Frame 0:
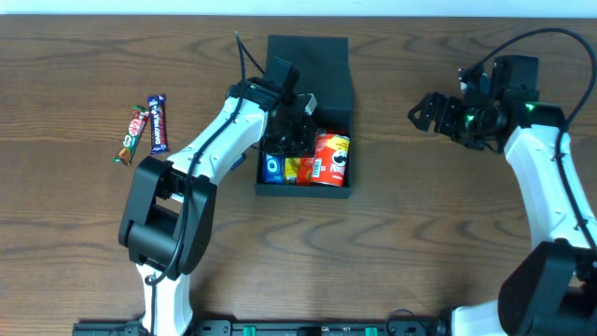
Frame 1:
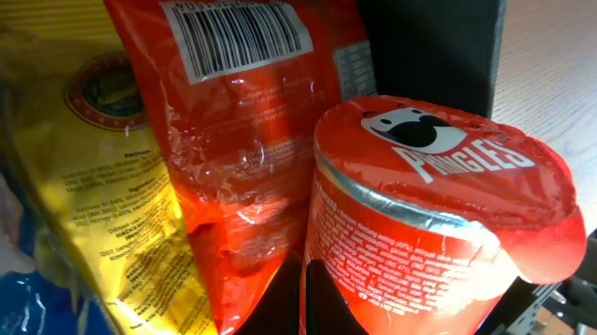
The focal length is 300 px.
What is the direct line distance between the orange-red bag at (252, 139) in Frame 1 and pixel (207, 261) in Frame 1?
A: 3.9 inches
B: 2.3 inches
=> B
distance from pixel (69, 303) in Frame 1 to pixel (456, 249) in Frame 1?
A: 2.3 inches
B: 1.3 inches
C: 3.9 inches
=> C
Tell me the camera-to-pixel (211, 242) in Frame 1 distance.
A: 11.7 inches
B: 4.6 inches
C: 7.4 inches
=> B
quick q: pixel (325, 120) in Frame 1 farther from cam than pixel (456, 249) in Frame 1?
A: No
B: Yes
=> B
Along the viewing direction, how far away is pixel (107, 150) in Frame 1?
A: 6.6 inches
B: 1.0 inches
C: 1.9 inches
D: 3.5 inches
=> D
